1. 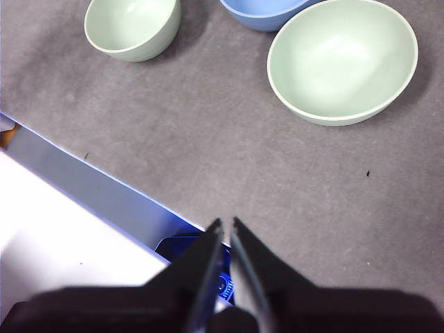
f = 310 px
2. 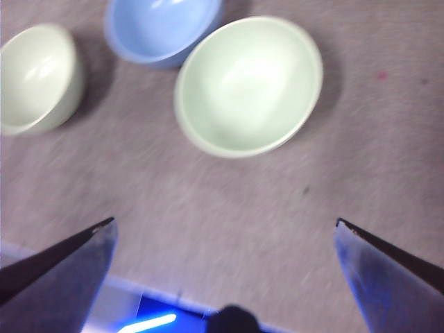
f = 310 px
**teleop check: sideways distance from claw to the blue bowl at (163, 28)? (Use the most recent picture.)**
Left 3.2 inches.

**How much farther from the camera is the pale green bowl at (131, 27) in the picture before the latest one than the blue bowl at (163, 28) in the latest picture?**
2.4 inches.

